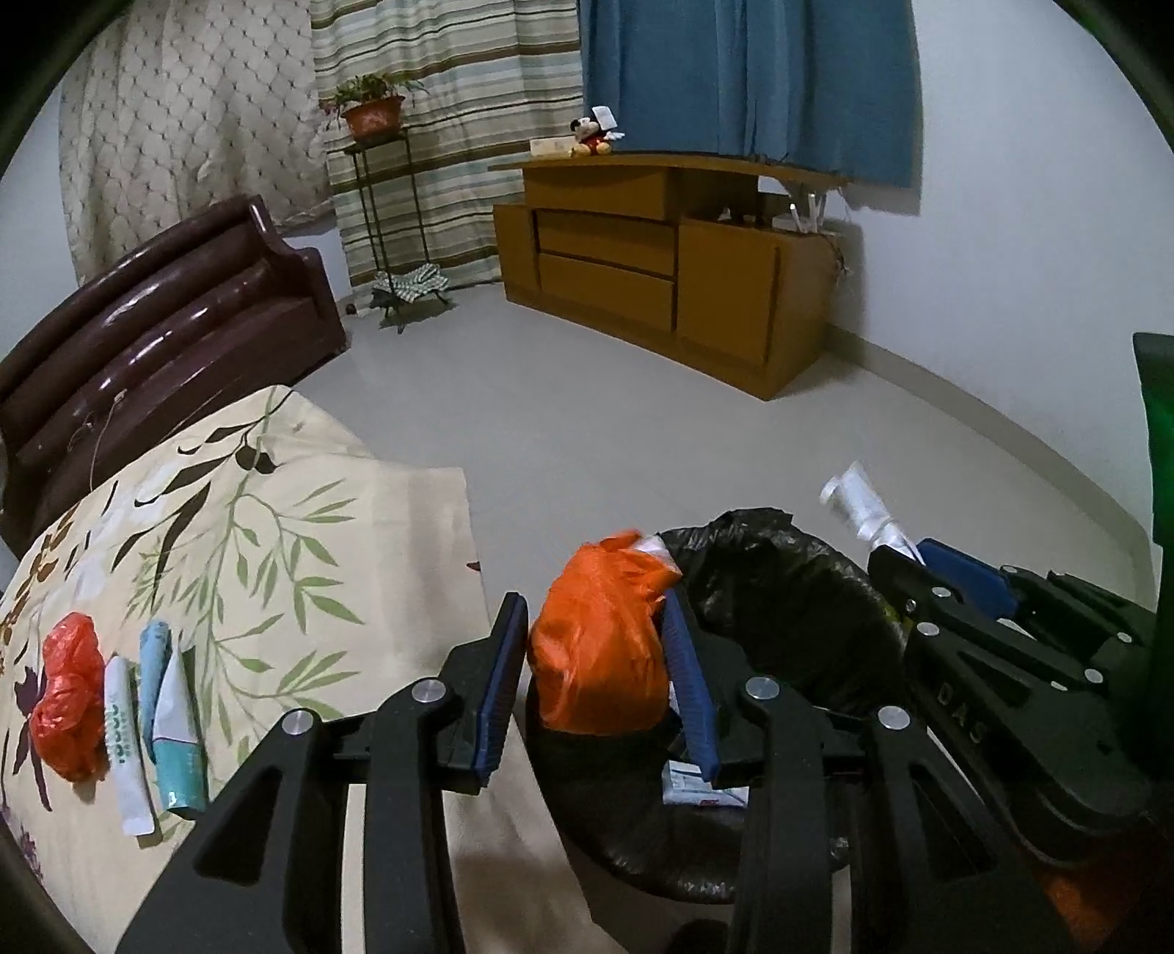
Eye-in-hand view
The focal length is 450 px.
Jaw opening for the orange plastic bag seen at (596,657)?
=> 3.0 centimeters
which one closer to camera, the flowered bedspread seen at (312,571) or the orange plastic bag seen at (596,657)?
=> the orange plastic bag
